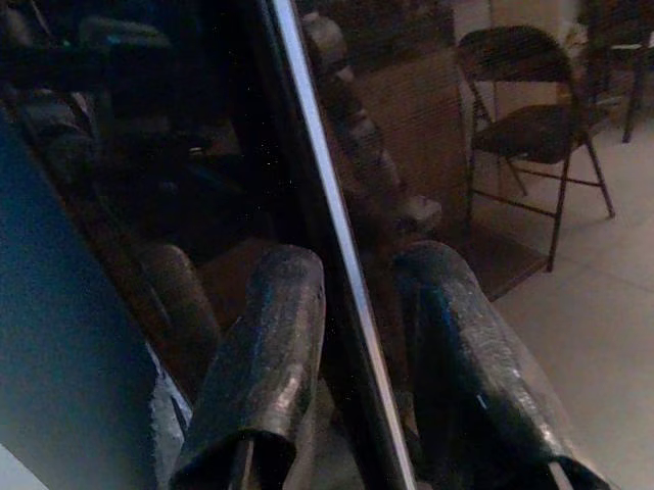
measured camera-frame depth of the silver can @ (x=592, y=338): Not in this picture.
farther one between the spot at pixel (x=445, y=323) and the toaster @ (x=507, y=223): Can't see any toaster.
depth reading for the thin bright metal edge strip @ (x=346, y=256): 11.5 cm.
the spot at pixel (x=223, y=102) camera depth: 9.9 cm.
